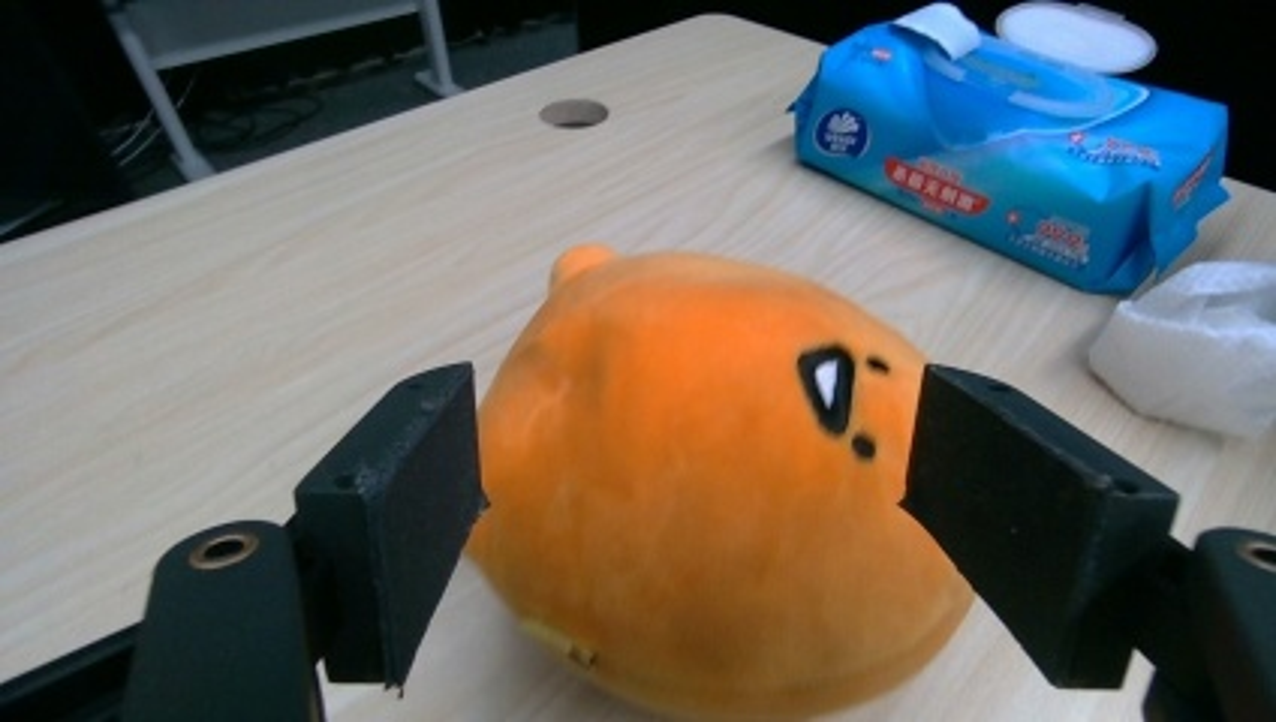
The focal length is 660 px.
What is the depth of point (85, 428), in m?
0.264
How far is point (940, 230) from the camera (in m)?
0.366
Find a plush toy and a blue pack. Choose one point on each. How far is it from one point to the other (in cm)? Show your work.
Plush toy: at (702, 549), depth ≈ 11.8 cm
Blue pack: at (1057, 157), depth ≈ 31.2 cm
Difference in the image plane ≈ 23.1 cm
Depth difference = 31.2 - 11.8 = 19.4 cm
Straight-line distance = √(difference in the image plane² + depth difference²) = √(23.1² + 19.4²) = 30.2 cm
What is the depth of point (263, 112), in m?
1.912
